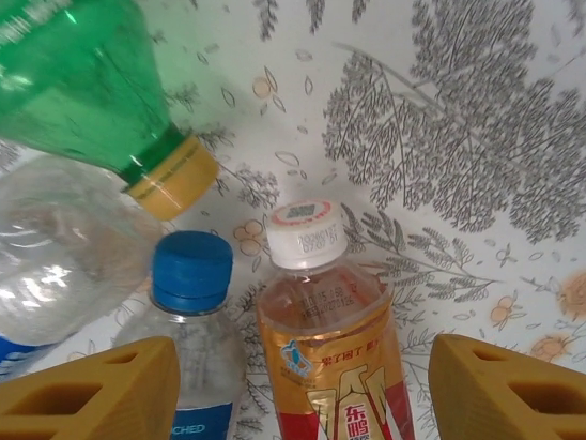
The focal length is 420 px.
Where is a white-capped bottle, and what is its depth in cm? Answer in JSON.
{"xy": [323, 343], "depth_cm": 15.2}
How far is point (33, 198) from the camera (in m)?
0.14
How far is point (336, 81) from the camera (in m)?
0.18
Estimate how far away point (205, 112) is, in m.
0.17
